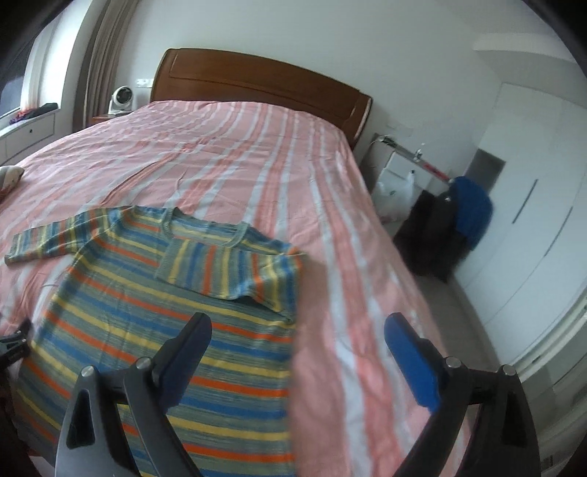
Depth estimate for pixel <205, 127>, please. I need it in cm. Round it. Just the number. 108
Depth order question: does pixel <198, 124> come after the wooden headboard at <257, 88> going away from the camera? no
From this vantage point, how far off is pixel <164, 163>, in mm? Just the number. 601
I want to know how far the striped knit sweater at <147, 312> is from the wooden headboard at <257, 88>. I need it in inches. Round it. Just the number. 68
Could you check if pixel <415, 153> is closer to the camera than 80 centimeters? no
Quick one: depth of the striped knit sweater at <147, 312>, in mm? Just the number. 253
